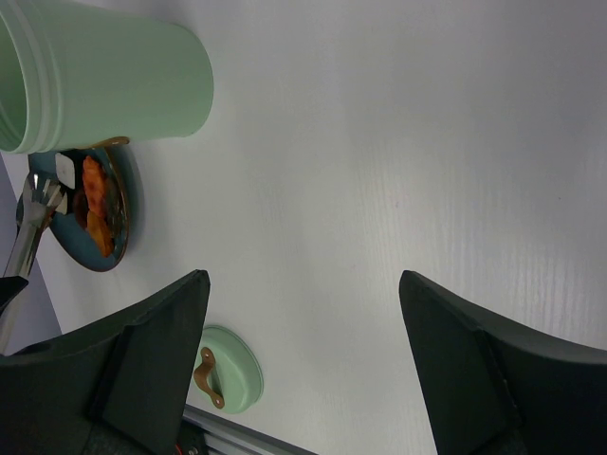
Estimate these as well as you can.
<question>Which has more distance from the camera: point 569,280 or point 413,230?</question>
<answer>point 413,230</answer>
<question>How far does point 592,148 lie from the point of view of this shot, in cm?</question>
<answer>approx. 21.2 cm</answer>
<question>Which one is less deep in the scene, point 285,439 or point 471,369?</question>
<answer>point 471,369</answer>
